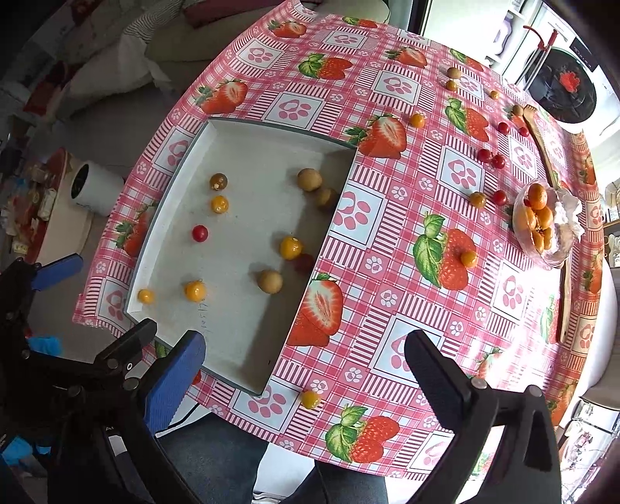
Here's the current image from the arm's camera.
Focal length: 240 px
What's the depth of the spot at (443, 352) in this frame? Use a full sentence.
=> The depth of the spot at (443, 352) is 24 centimeters.
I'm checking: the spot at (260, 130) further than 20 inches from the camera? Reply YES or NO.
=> NO.
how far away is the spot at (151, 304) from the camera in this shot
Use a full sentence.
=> The camera sees the spot at (151, 304) at a depth of 28 centimeters.
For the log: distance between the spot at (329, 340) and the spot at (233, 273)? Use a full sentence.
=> In the real scene, the spot at (329, 340) and the spot at (233, 273) are separated by 13 centimeters, point to point.
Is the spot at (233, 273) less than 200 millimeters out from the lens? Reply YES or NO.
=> NO.
